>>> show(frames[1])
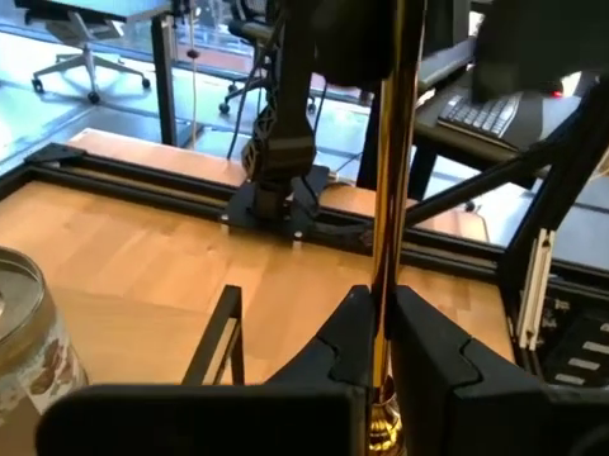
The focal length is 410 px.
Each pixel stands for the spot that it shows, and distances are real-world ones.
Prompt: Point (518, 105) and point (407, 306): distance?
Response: Roughly 106.7 centimetres

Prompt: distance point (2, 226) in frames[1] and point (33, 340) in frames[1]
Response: Roughly 46.8 centimetres

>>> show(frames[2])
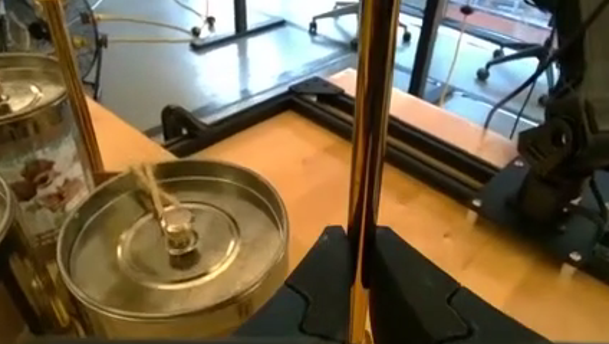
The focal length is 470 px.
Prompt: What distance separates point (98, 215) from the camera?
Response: Roughly 16.7 centimetres

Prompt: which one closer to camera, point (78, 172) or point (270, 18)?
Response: Point (78, 172)

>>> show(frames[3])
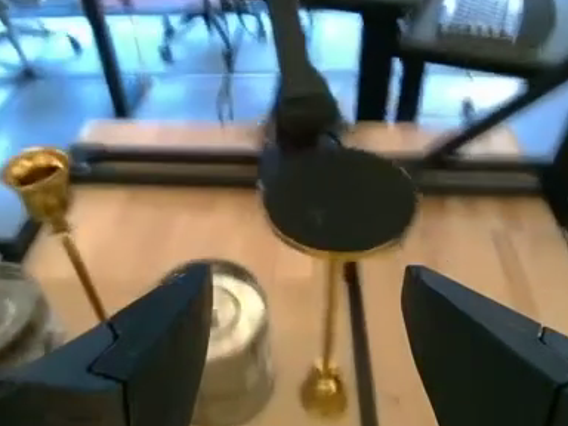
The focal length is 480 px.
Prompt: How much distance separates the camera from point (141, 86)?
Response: Roughly 262.2 centimetres

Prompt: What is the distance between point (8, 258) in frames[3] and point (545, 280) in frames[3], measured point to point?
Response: Roughly 68.6 centimetres

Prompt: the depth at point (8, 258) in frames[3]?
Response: Roughly 61.8 centimetres

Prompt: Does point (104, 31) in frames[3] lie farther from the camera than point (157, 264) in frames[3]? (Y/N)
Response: Y

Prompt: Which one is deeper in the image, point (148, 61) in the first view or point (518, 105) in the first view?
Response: Point (148, 61) in the first view

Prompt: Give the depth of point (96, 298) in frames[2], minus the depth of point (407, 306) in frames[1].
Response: 4.9 centimetres

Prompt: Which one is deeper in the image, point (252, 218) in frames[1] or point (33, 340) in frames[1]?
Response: Point (252, 218) in frames[1]

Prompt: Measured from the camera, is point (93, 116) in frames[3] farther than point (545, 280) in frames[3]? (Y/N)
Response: Y

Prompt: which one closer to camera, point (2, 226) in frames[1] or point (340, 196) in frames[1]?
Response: Point (2, 226) in frames[1]

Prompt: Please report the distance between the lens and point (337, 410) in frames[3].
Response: Roughly 33.4 centimetres

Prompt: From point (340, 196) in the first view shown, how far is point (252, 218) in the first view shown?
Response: Roughly 17.9 centimetres

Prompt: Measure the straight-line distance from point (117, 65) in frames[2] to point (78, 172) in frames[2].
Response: Roughly 277.7 centimetres

